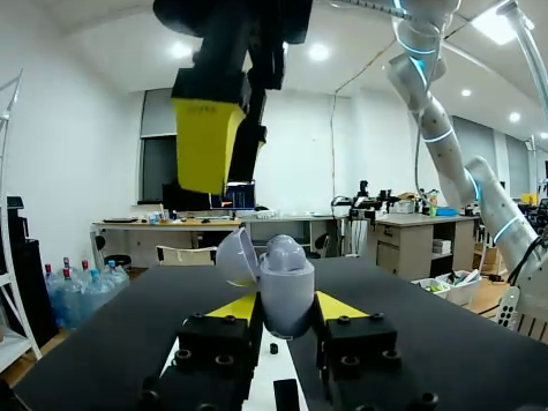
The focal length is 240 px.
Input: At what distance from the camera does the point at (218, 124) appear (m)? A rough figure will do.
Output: Relative to the camera, the point at (218, 124) sits at a depth of 0.08m.
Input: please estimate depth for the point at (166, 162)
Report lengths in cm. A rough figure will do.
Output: Along the camera's viewing axis, the point at (166, 162) is 301cm out.
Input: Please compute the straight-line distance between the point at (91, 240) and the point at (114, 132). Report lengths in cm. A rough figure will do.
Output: Between the point at (91, 240) and the point at (114, 132), the distance is 142cm.
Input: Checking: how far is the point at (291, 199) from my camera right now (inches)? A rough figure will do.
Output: The point at (291, 199) sits 119in from the camera.
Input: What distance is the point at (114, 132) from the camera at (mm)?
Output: The camera is separated from the point at (114, 132) by 2571mm.
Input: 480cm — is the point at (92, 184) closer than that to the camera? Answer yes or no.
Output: yes
